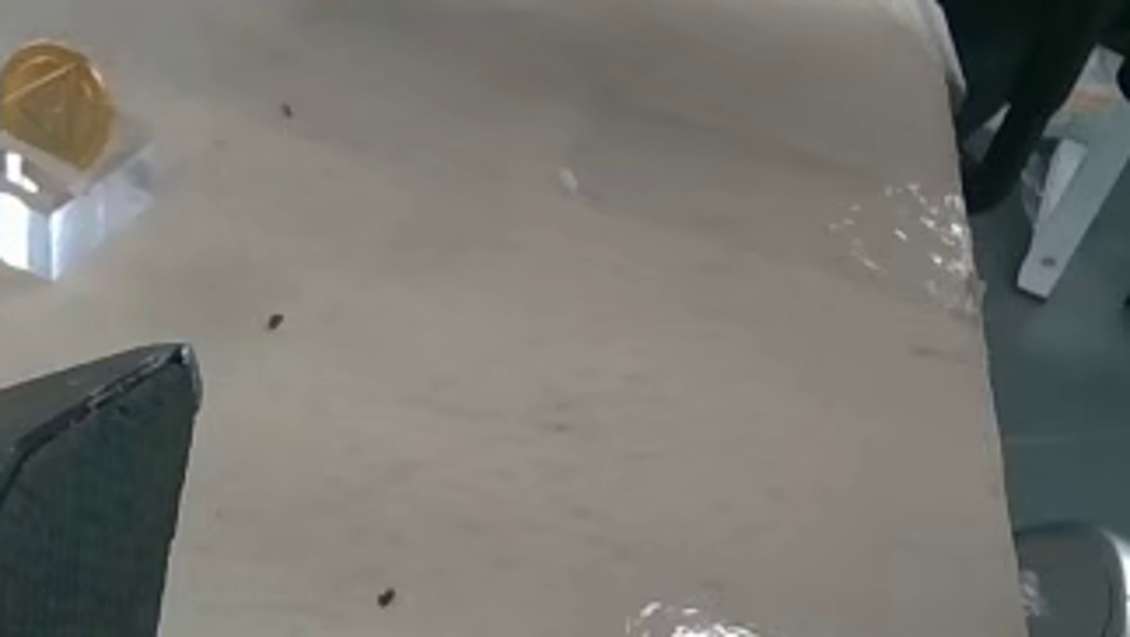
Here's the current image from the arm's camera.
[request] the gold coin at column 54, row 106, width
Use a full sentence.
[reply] The physical width of the gold coin at column 54, row 106 comes out to 20 mm.
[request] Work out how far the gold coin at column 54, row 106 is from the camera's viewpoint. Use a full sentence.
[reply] The estimated depth of the gold coin at column 54, row 106 from the camera is 235 mm.
